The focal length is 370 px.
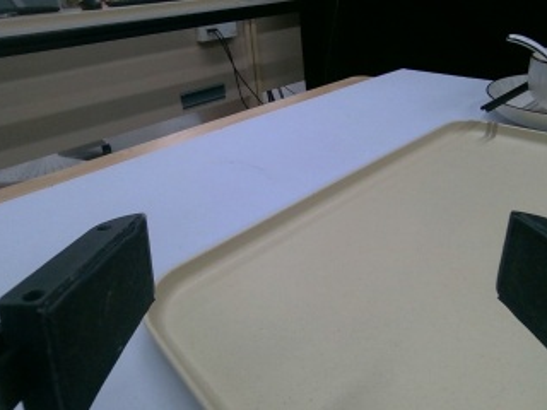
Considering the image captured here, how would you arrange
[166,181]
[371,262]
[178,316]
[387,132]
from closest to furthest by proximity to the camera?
1. [178,316]
2. [371,262]
3. [166,181]
4. [387,132]

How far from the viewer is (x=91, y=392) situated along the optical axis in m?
0.07

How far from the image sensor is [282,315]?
20.3 centimetres

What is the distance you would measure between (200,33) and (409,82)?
1.03 metres

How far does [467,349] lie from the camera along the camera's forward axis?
172mm

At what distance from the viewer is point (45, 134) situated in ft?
4.06

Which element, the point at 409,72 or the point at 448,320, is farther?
the point at 409,72

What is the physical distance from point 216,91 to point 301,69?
17.69 inches

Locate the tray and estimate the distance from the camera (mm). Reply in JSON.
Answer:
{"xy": [400, 282], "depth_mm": 214}

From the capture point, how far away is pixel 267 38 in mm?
1557

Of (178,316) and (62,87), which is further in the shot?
(62,87)

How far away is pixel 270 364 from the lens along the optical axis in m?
0.18

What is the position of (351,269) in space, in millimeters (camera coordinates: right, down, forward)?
(48, 40, 228)

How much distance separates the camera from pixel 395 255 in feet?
0.77

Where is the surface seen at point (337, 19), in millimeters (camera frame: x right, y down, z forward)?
(203, -587, 1164)

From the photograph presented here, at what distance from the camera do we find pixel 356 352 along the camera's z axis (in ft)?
0.58

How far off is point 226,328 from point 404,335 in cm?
9.2

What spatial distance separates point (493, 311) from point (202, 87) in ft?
4.74
